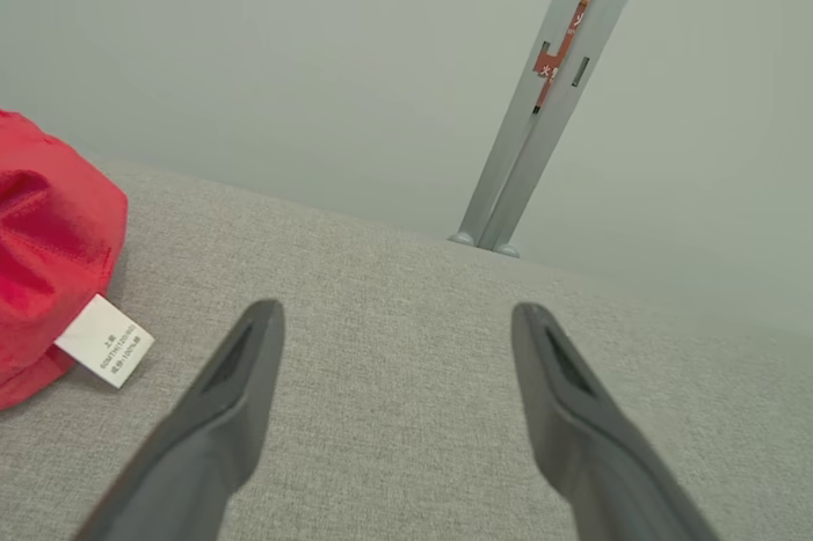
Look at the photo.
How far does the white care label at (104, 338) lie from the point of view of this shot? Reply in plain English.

The white care label at (104, 338) has a depth from the camera of 23.3 cm.

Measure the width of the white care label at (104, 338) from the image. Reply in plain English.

To grasp the white care label at (104, 338), the gripper must open about 3.1 cm.

